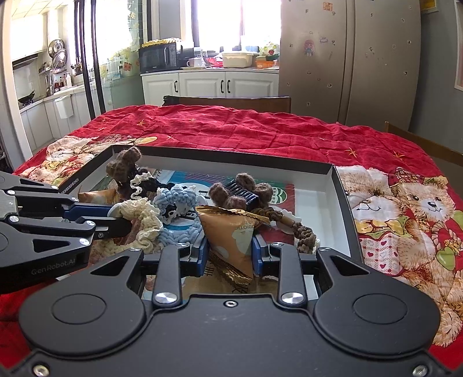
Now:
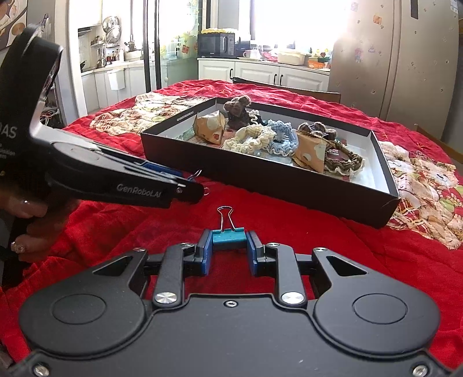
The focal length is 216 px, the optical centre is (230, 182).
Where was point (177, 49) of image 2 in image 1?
[120, 67]
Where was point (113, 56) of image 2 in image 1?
[60, 82]
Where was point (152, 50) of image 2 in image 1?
[92, 73]
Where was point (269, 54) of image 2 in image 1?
[214, 60]
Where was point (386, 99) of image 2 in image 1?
[345, 91]
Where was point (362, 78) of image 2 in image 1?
[315, 73]
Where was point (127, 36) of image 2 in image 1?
[73, 59]
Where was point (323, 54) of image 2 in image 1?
[271, 51]
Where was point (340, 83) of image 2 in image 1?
[291, 82]
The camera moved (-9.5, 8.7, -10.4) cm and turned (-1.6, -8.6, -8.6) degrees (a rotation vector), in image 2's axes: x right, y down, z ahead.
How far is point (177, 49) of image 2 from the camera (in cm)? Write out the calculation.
In image 1: (120, 67)
Lens distortion: too large to triangulate
Depth: about 190.7 cm
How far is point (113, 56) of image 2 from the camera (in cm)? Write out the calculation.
In image 1: (60, 82)
Lens distortion: too large to triangulate
Depth: about 290.2 cm
